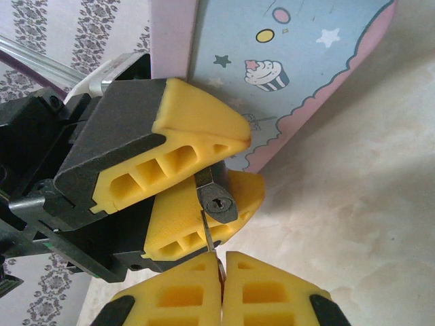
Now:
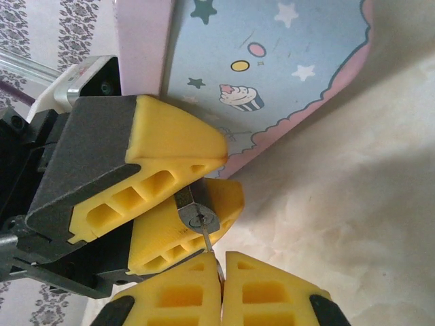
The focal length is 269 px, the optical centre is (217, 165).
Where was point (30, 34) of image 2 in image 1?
[48, 31]
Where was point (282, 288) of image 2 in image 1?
on the gripper
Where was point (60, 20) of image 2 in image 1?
[79, 19]
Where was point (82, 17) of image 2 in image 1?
[100, 18]
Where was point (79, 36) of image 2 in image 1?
[96, 35]
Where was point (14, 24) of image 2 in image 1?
[34, 20]
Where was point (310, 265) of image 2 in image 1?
[325, 237]
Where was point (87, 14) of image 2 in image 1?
[105, 15]
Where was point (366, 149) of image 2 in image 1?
[378, 137]
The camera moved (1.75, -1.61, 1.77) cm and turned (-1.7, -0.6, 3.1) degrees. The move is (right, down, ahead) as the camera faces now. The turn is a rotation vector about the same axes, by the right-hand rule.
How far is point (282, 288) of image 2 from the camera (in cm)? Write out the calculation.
In image 1: it moves with the camera, so can't triangulate
Estimated depth ~ 6.8 cm
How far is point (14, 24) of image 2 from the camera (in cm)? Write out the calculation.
In image 1: (34, 20)
Lens distortion: small
Corrected for the turn = (34, 20) rotated by (1.7, 0.6, -3.1) degrees = (27, 21)
Parallax in x = 27 - 14 = 13 px
Pixels from centre = 27 - 217 = -190 px
Depth = (focal length * move right - pixels from centre * move ahead) / parallax = (269 * 1.75 - (-190) * 1.77) / 13 = (470.75 - (-336.3)) / 13 = 807.05 / 13 = 62.1 cm
